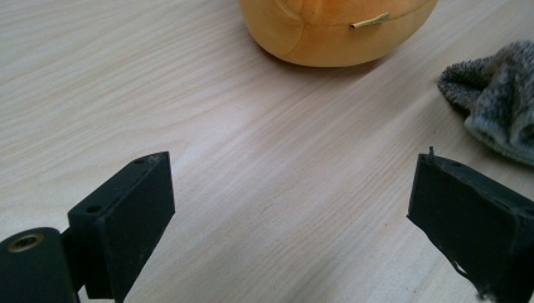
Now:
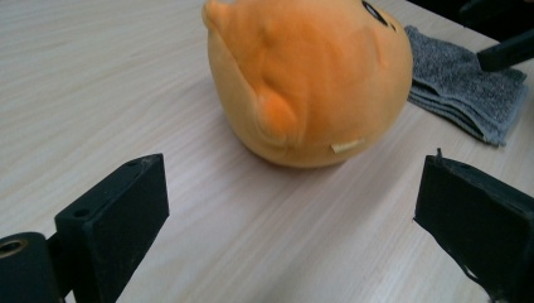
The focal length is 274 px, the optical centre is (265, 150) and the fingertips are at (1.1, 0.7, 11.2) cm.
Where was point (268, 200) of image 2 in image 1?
[281, 99]
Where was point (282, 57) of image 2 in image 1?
out of view
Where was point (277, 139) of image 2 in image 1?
[293, 8]
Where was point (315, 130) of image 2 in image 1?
[333, 1]
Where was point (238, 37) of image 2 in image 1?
out of view
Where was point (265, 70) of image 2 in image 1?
out of view
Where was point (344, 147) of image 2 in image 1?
[366, 21]
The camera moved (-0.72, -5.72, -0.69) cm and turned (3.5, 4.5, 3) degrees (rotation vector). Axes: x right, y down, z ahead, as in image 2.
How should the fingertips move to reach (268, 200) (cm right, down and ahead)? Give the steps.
Same point in image 1: (281, 99)
Lens distortion: small
With the camera's turn undone = (281, 99) rotated by (-3.5, -4.5, -3) degrees = (257, 116)
Shift in y = 116 - 200 = -84 px
Pixels from centre = 116 - 150 = -34 px
Depth = (focal length * move down - pixels from centre * move ahead) / shift = (274 * (-5.72) - (-34) * (-0.69)) / (-84) = (-1567.28 - 23.46) / (-84) = -1590.74 / (-84) = 18.9 cm
Right of the camera = (x - centre x) * depth / focal length = (268 - 265) * 18.9 / 274 = 0.2 cm
Down from the camera = (y - centre y) * depth / focal length = (200 - 150) * 18.9 / 274 = 3.4 cm
Offset = (right, down, depth) - fingertips = (0.2, 3.4, 18.9) - (1.1, 0.7, 11.2) = (-0.9, 2.7, 7.7) cm
Between the fingers? no
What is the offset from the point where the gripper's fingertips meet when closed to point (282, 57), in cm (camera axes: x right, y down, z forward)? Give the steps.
Same point in image 1: out of view, so can't triangulate
Depth ≈ 14.2 cm
Right of the camera = (x - centre x) * depth / focal length = (282 - 265) * 14.2 / 274 = 0.9 cm
Down from the camera = (y - centre y) * depth / focal length = (57 - 150) * 14.2 / 274 = -4.8 cm
Offset = (right, down, depth) - fingertips = (0.9, -4.8, 14.2) - (1.1, 0.7, 11.2) = (-0.2, -5.5, 3.0) cm
Between the fingers? no
